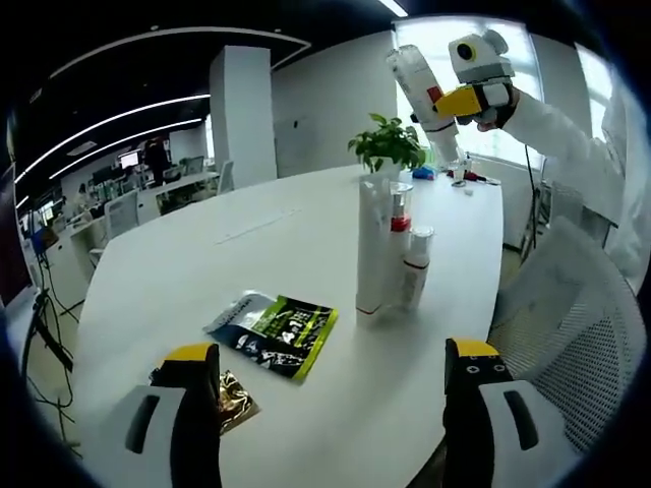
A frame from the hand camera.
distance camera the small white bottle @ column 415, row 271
Roughly 238 millimeters from the viewpoint.
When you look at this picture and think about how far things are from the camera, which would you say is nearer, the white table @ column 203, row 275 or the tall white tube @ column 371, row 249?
The tall white tube is in front.
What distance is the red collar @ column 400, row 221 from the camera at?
The depth is 231 millimeters.
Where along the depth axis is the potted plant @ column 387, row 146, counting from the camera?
Approximately 911 millimeters.
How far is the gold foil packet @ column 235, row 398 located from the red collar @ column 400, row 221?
My estimate is 267 millimeters.
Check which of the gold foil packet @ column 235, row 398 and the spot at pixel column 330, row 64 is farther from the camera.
The spot at pixel column 330, row 64.
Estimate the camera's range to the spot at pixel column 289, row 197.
About 844 millimeters from the camera.
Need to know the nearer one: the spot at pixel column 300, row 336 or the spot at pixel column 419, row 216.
The spot at pixel column 300, row 336 sits closer.
